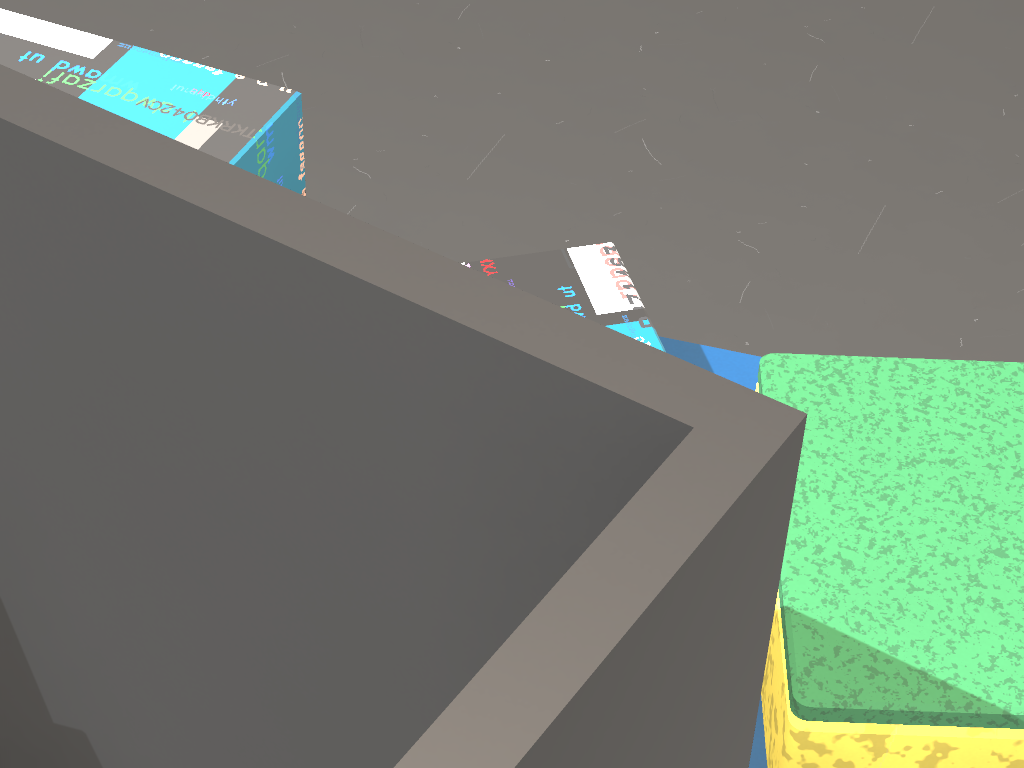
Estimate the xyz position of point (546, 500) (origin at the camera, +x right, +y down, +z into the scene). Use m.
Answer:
(0.004, 0.015, 0.266)

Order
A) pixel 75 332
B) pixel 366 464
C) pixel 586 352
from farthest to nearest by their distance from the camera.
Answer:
pixel 75 332 > pixel 366 464 > pixel 586 352

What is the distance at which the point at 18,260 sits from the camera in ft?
0.993

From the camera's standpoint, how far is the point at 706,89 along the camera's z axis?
6.427 ft

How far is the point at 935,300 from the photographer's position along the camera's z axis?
5.688 feet

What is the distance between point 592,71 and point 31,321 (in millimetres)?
1697

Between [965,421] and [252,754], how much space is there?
177 mm

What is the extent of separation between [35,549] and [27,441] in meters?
0.026

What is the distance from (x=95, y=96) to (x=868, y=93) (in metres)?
1.574

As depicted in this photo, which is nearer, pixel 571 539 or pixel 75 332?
pixel 571 539

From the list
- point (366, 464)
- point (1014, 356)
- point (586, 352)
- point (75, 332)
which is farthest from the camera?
point (1014, 356)

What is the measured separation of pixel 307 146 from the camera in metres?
1.871

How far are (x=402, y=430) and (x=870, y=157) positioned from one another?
165.8cm

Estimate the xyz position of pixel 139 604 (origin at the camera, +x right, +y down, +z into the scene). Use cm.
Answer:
(-6.0, 3.6, 33.9)

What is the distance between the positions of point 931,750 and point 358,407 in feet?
0.539

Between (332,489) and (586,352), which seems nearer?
(586,352)

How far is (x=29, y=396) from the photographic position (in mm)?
322

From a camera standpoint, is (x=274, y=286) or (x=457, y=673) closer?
(x=274, y=286)

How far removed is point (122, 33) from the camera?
6.566ft

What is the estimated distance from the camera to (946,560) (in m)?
0.411

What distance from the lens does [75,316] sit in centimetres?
30.2

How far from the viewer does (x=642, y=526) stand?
0.757ft

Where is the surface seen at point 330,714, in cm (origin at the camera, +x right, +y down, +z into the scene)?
(-2.8, 5.1, 32.4)
